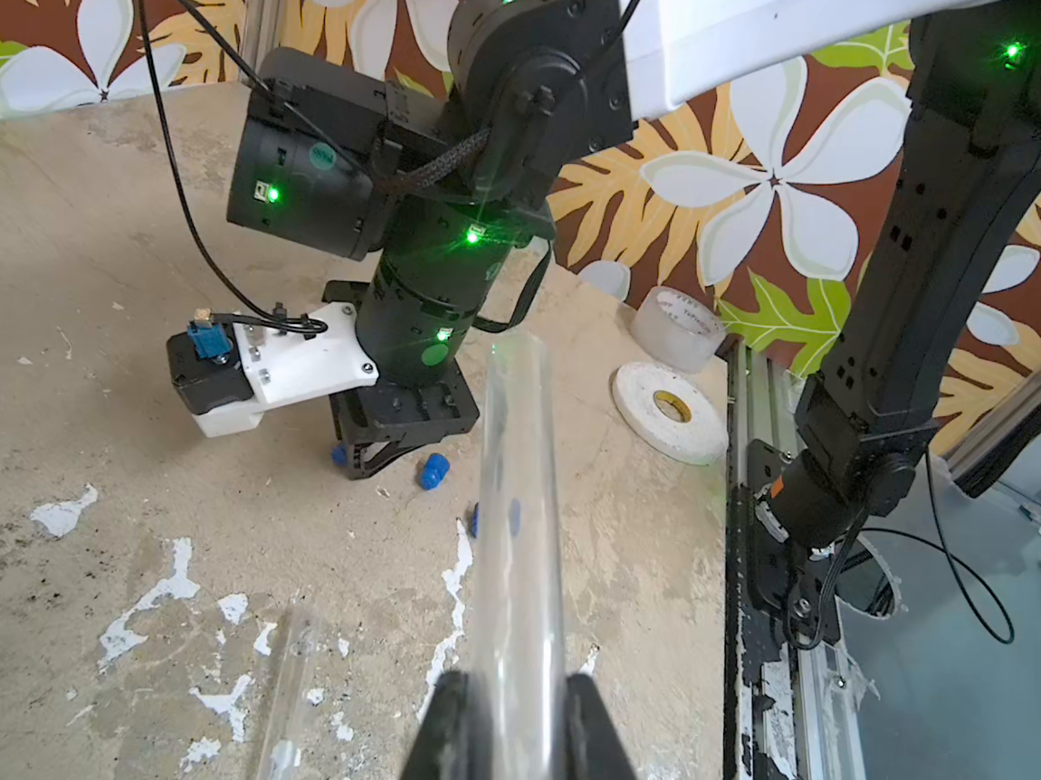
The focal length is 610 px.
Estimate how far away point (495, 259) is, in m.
0.28
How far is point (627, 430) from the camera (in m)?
0.56
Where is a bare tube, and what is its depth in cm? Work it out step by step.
Pixel: (513, 593)
Edges: (465, 626), (560, 622)
Span in pixels = √((560 − 465)² + (626 − 622)²) = 95 px
Actual span ≈ 1.5 cm
Depth = focal length × actual span ÷ span in pixels = 610 × 1.5 ÷ 95 = 9.6 cm
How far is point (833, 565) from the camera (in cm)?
49.9
